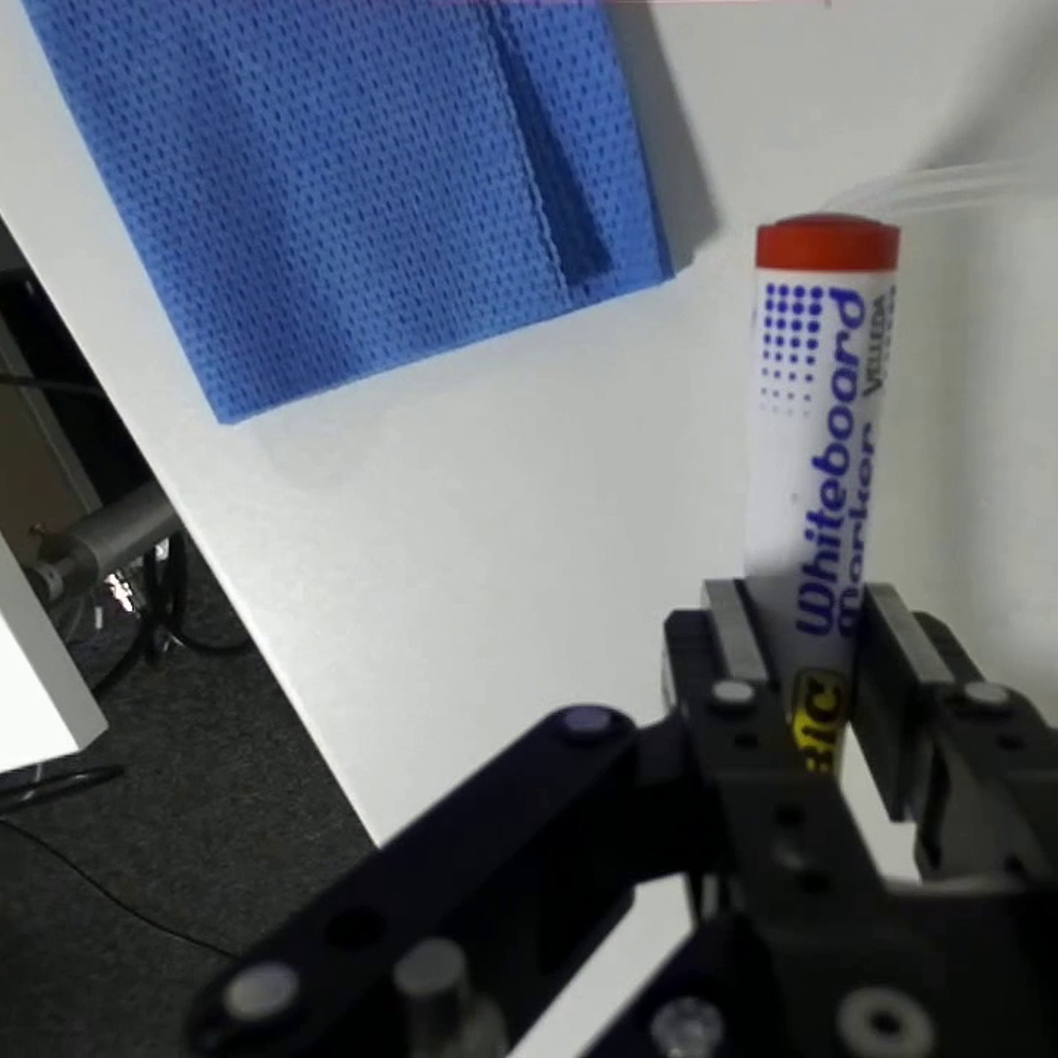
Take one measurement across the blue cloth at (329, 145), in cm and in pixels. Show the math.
Physical size ≈ 12.9 cm
Edges: (118, 215), (619, 51)
Size in pixels = √((619 − 118)² + (215 − 51)²) = 527 px
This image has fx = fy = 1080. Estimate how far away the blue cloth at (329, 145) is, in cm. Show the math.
Distance = focal length × physical size / size in pixels = 1080 × 12.9 / 527 = 26.4 cm
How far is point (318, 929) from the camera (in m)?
0.089
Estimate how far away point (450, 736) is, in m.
0.328
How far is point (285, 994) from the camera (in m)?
0.082
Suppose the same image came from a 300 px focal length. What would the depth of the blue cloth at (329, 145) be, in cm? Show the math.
Distance = focal length × physical size / size in pixels = 300 × 12.9 / 527 = 7.3 cm
